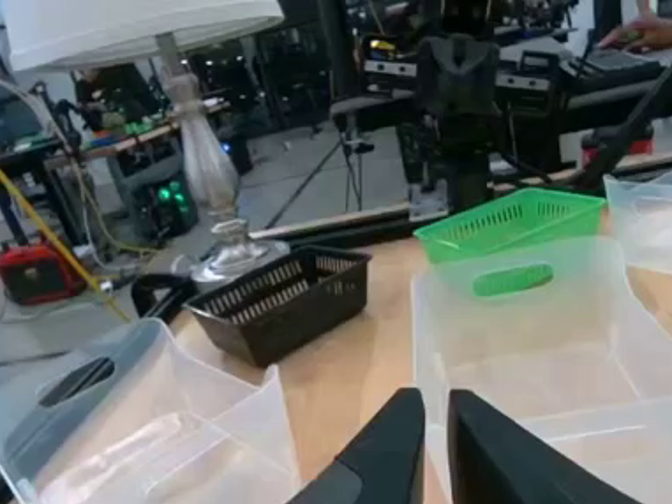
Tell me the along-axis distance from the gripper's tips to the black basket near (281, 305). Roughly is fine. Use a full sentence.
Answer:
The approach depth from the fingertips to the black basket near (281, 305) is about 37 centimeters.
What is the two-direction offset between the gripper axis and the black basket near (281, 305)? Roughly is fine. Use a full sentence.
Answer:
Aligning the claw with the black basket near (281, 305) in the gripper frame takes 10 centimeters to the left and 10 centimeters down.
